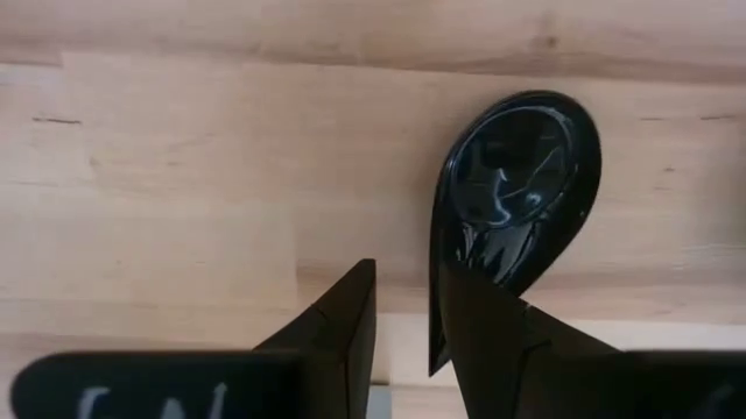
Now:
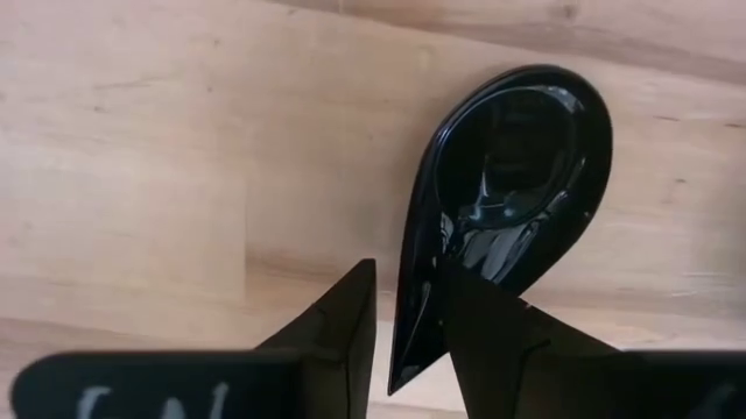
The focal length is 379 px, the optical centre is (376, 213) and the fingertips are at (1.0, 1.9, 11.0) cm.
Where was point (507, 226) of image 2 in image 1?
[517, 225]
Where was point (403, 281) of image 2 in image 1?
[432, 277]
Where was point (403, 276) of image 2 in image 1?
[432, 273]
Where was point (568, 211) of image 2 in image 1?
[566, 210]
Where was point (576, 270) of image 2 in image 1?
[583, 256]
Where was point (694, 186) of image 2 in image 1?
[681, 173]
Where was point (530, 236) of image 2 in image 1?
[536, 233]
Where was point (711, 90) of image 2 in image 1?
[687, 91]
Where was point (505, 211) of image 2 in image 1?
[514, 212]
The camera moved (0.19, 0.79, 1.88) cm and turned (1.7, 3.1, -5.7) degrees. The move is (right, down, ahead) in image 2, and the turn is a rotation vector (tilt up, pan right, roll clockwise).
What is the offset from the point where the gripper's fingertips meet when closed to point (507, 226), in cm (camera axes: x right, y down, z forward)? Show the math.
Match in image 1: (517, 225)
Lens distortion: small
With the camera's turn undone = (517, 225) rotated by (-1.7, -3.1, 5.7) degrees = (492, 249)
Shift in y = 249 - 226 = 23 px
Pixels from centre = 249 - 213 = 36 px
Depth = (focal length * move down - pixels from centre * move ahead) / shift = (379 * 0.79 - 36 * 1.88) / 23 = (299.41 - 67.68) / 23 = 231.73 / 23 = 10.1 cm
Right of the camera = (x - centre x) * depth / focal length = (507 - 376) * 10.1 / 379 = 3.5 cm
Down from the camera = (y - centre y) * depth / focal length = (226 - 213) * 10.1 / 379 = 0.3 cm
Offset = (right, down, depth) - fingertips = (3.5, 0.3, 10.1) - (1.0, 1.9, 11.0) = (2.5, -1.6, -0.9) cm
Between the fingers? maybe
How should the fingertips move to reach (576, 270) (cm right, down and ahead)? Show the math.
Match in image 1: (583, 256)
Lens distortion: small
With the camera's turn undone = (583, 256) rotated by (-1.7, -3.1, 5.7) degrees = (552, 285)
Shift in x = 552 - 576 = -24 px
Pixels from centre = 552 - 376 = 176 px
Depth = (focal length * move right - pixels from centre * move ahead) / shift = (379 * 0.19 - 176 * 1.88) / (-24) = (72.01 - 330.88) / (-24) = -258.87 / (-24) = 10.8 cm
Right of the camera = (x - centre x) * depth / focal length = (576 - 376) * 10.8 / 379 = 5.7 cm
Down from the camera = (y - centre y) * depth / focal length = (270 - 213) * 10.8 / 379 = 1.6 cm
Offset = (right, down, depth) - fingertips = (5.7, 1.6, 10.8) - (1.0, 1.9, 11.0) = (4.7, -0.3, -0.2) cm
Between the fingers? maybe
